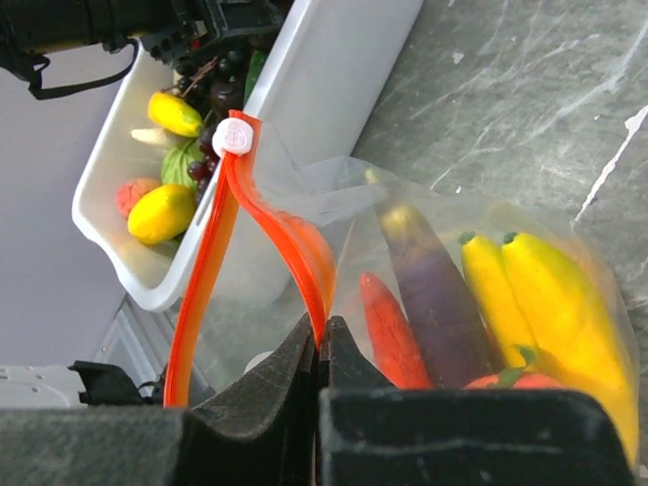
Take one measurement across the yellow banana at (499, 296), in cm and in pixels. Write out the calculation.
True span: about 1.9 cm
Edge pixels: (479, 305), (512, 292)
Apparent span = sqrt((512 - 479)^2 + (305 - 292)^2) = 35 px
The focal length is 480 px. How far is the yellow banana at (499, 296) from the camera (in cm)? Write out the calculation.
Depth = focal length * true span / apparent span = 480 * 1.9 / 35 = 26.1 cm
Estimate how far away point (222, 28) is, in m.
0.370
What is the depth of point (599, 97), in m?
0.353
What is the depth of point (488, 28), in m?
0.434
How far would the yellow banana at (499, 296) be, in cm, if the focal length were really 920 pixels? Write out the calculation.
Depth = focal length * true span / apparent span = 920 * 1.9 / 35 = 49.9 cm
